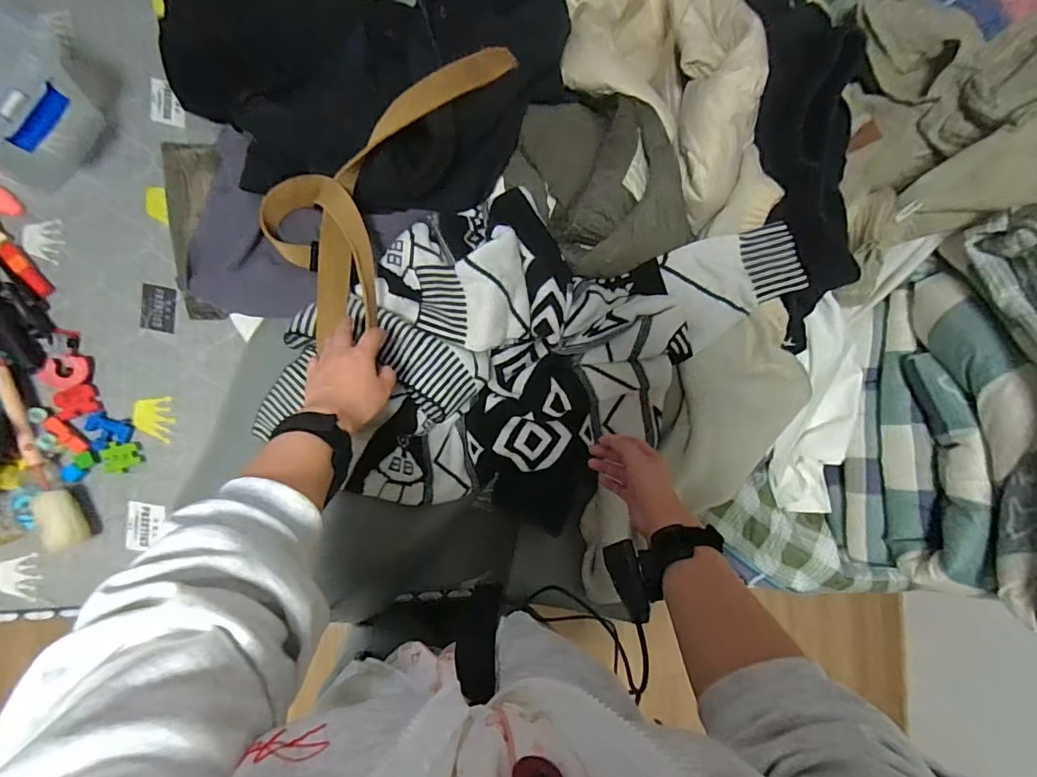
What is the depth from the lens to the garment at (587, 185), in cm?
65.6
